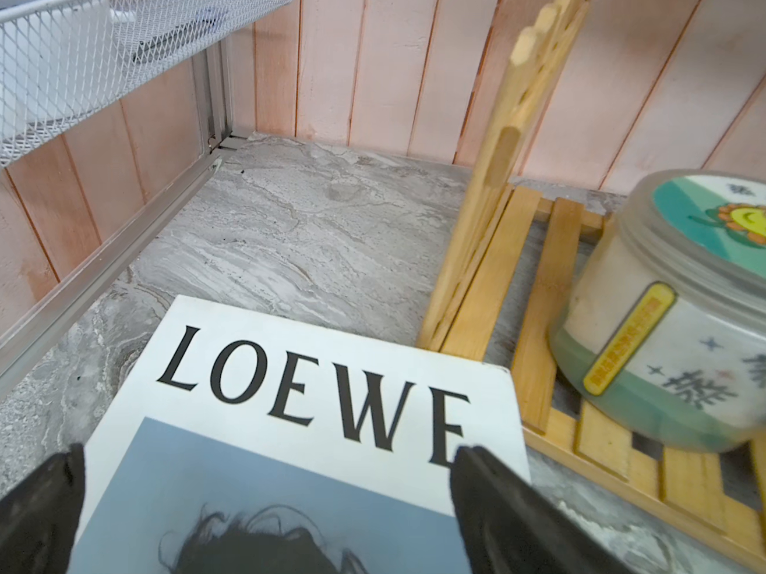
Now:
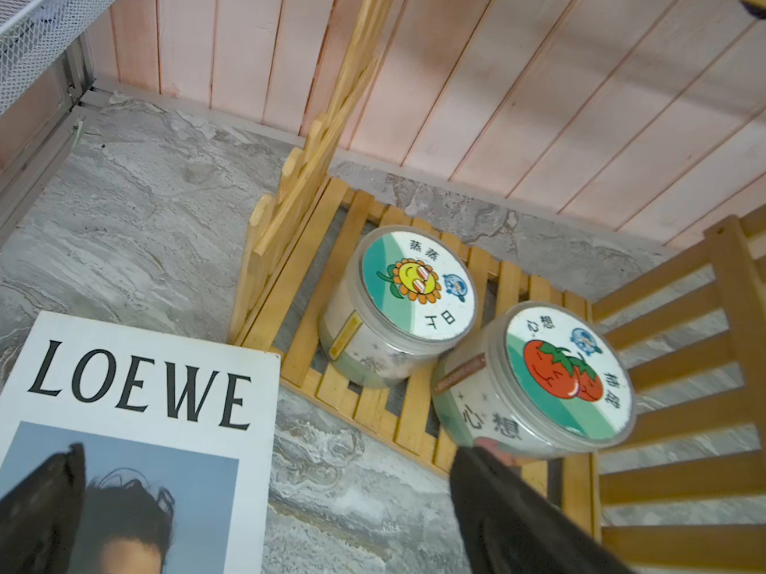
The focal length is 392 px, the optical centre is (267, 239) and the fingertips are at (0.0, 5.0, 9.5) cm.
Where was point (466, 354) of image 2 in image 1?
out of view
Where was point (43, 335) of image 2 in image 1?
[179, 319]
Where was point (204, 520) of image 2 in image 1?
out of view
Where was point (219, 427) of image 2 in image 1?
[431, 465]
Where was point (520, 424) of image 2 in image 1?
out of view
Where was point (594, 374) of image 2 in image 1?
out of view
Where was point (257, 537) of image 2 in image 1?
out of view
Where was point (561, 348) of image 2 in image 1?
out of view
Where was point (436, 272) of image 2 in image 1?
out of view
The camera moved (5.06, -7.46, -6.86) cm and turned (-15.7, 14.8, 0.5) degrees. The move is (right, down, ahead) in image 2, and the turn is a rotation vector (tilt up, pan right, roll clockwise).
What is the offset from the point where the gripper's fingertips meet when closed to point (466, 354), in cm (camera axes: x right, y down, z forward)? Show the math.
Same point in image 1: out of view, so can't triangulate
Depth ≈ 27.0 cm
Right of the camera ≈ 13.7 cm
Down from the camera ≈ 7.4 cm
From the fingertips = (right, down, depth) − fingertips = (13.7, 7.4, 27.0) − (0.0, 5.0, 9.5) = (13.7, 2.4, 17.5) cm
Between the fingers? no
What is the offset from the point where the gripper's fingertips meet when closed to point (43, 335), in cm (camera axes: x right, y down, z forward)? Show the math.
Same point in image 1: (179, 319)
Lens distortion: small
Corrected for the turn = (179, 319) rotated by (15.7, -14.8, -0.5) degrees = (66, 214)
Disparity in y = 214 − 335 = -121 px
Pixels from centre = 214 − 239 = -25 px
Depth = (focal length × move down − pixels from centre × move ahead) / disparity = (392 × (-7.46) − (-25) × (-6.86)) / (-121) = (-2924.32 − 171.5) / (-121) = -3095.82 / (-121) = 25.6 cm
Right of the camera ≈ -14.6 cm
Down from the camera ≈ 5.8 cm
From the fingertips = (right, down, depth) − fingertips = (-14.6, 5.8, 25.6) − (0.0, 5.0, 9.5) = (-14.6, 0.8, 16.1) cm
Between the fingers? no
